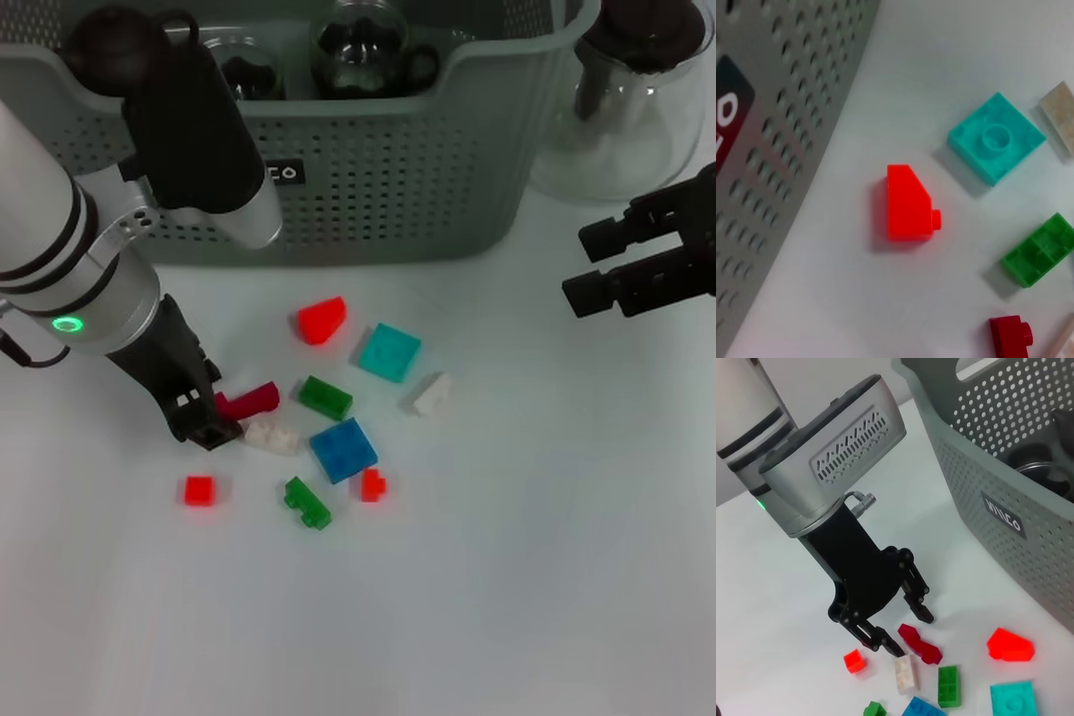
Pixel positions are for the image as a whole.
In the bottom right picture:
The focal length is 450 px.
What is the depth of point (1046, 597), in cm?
35.9
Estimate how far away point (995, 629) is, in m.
0.393
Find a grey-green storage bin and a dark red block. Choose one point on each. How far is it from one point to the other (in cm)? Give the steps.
Grey-green storage bin: pixel (1028, 529), depth ≈ 31.7 cm
Dark red block: pixel (920, 643), depth ≈ 40.0 cm
Offset across the image ≈ 12.0 cm
Depth offset = 40.0 - 31.7 = 8.3 cm
Straight-line distance = √(offset across the image² + depth offset²) = √(12.0² + 8.3²) = 14.6 cm
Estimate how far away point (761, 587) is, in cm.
57.3
